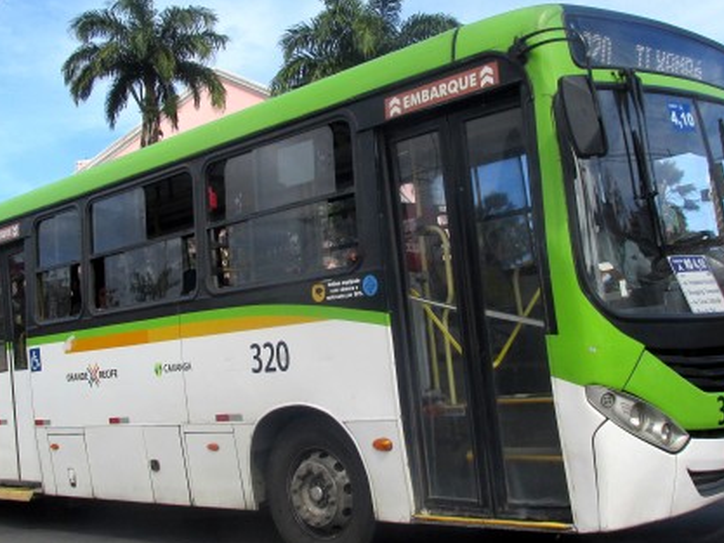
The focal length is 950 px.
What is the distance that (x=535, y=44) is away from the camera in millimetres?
5418

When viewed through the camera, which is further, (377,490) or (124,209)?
(124,209)

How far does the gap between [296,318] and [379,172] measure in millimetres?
1207

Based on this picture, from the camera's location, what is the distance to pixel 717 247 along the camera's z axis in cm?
566

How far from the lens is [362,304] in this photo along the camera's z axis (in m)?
6.27

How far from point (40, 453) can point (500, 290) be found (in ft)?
18.5

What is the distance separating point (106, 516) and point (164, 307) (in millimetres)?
3977

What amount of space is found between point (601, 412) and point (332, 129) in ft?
9.04

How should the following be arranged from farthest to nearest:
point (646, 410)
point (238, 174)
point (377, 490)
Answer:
point (238, 174), point (377, 490), point (646, 410)

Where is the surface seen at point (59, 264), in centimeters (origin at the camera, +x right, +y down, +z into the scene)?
(-290, -7, 905)

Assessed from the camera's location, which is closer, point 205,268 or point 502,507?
point 502,507

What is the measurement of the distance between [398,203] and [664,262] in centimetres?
172

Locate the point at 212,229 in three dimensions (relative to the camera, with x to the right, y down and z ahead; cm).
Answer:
(-116, -32, 738)

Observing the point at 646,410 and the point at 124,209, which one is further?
the point at 124,209

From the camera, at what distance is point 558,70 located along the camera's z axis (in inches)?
211

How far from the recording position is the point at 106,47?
94.6ft

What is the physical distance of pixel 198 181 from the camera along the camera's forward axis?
754 centimetres

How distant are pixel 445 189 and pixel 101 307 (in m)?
3.92

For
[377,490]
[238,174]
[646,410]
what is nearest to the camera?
[646,410]

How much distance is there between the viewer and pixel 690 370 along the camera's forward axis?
5.23 m

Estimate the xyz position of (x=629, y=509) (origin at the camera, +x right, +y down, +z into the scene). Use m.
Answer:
(1.38, 1.23, 4.96)

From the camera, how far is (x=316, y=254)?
6.63 m

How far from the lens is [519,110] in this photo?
5.55 meters
